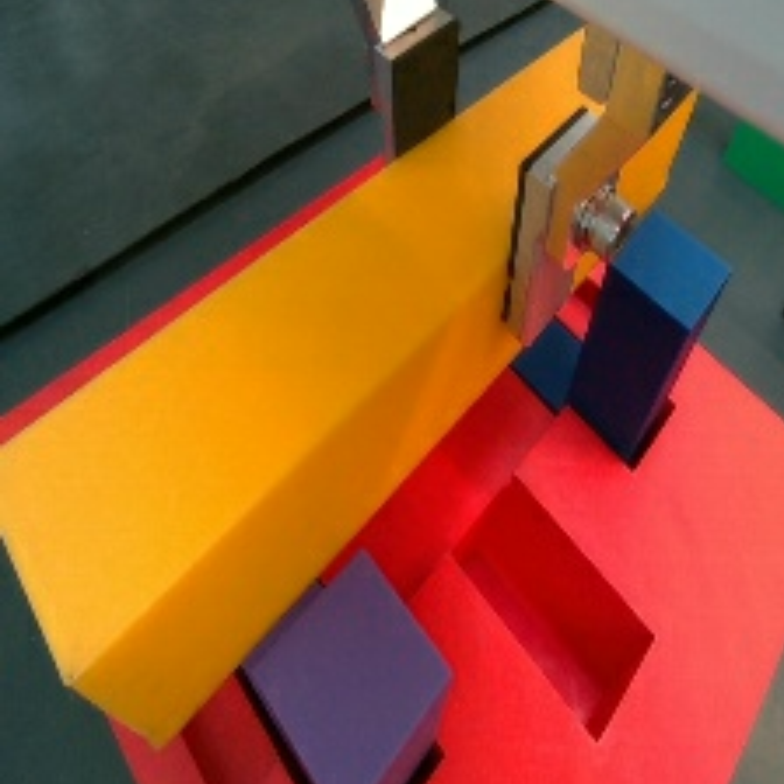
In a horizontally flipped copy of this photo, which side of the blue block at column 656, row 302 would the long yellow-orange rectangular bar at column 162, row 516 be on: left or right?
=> right
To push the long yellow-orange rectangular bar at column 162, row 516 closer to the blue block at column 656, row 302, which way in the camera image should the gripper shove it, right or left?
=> right
